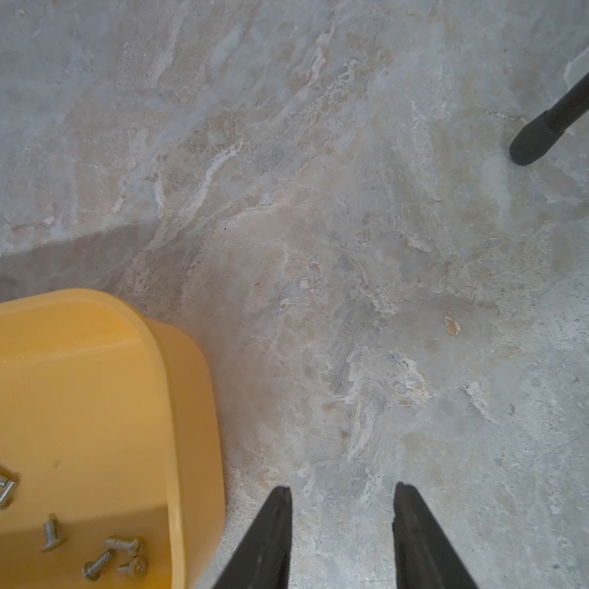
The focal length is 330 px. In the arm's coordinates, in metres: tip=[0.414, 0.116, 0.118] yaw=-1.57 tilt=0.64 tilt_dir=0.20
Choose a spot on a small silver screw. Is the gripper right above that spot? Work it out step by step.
Small silver screw: pixel (93, 567)
Spot straight below the gripper: (369, 433)
Error right in the picture ≈ -0.168 m
Error up in the picture ≈ -0.078 m
Picture right, in the arm's axes = (cos(yaw), sin(yaw)) = (cos(-1.57), sin(-1.57)) = (0.001, -1.000)
Picture up, in the arm's axes = (-sin(yaw), cos(yaw)) = (1.000, 0.001)
Move = error right × picture right + error up × picture up = -0.168 × (0.001, -1.000) + (-0.078) × (1.000, 0.001) = (-0.078, 0.168) m
Target = tip + move = (0.414, 0.116) + (-0.078, 0.168) = (0.336, 0.284) m
Length of the move = √((-0.078)² + 0.168²) = 0.185 m
Lined up (within 0.02 m)? 0.185 ≥ 0.02, so no
